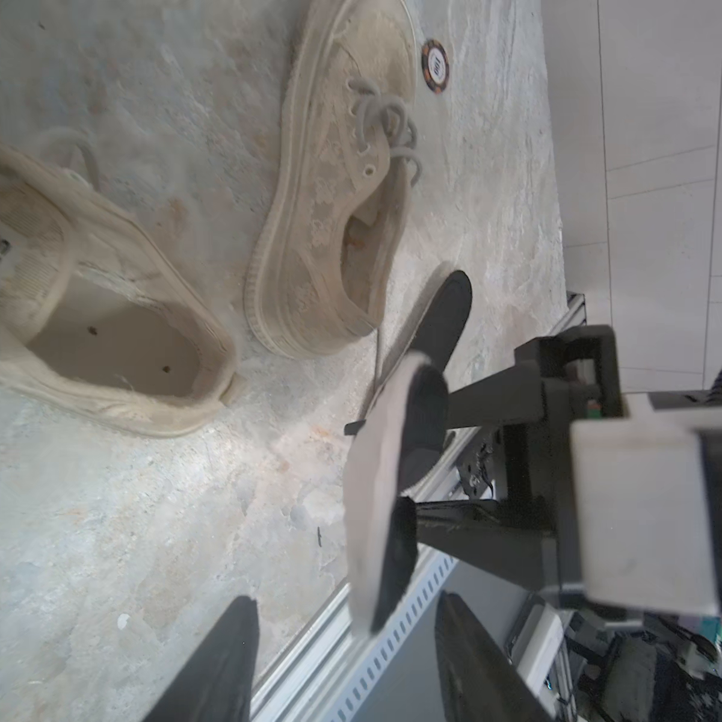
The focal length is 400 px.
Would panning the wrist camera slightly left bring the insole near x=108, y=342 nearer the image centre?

yes

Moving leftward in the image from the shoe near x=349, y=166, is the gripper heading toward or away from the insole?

toward

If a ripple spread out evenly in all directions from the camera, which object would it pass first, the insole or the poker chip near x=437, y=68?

the insole

